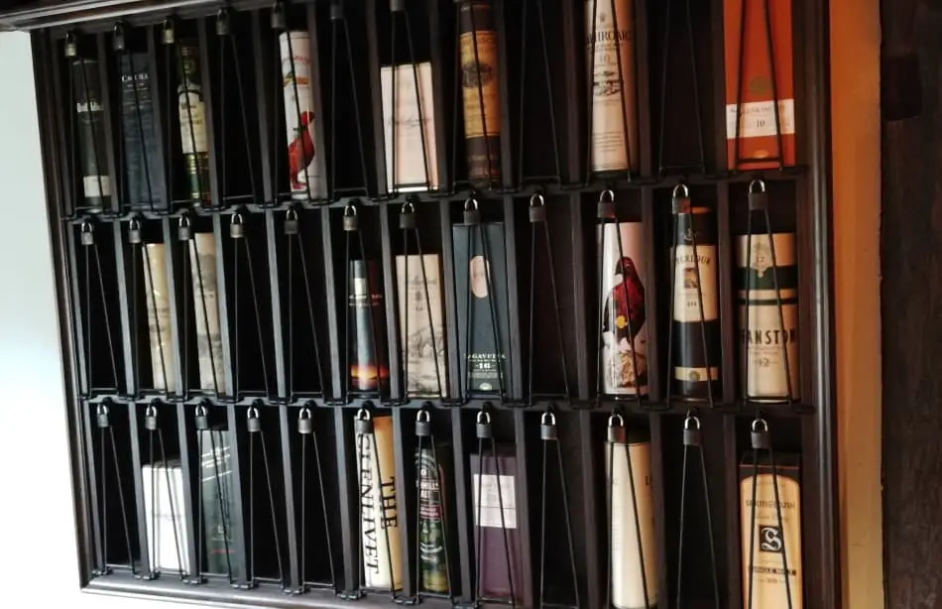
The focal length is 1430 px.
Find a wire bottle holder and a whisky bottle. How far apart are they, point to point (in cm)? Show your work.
Wire bottle holder: pixel (550, 270), depth ≈ 249.2 cm
Whisky bottle: pixel (691, 308), depth ≈ 235.0 cm
Difference in the image plane ≈ 23.3 cm
Depth difference = 249.2 − 235.0 = 14.2 cm
Straight-line distance = √(difference in the image plane² + depth difference²) = √(23.3² + 14.2²) = 27.3 cm
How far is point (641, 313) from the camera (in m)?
2.386
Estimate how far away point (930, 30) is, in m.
2.273
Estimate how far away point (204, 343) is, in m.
2.666
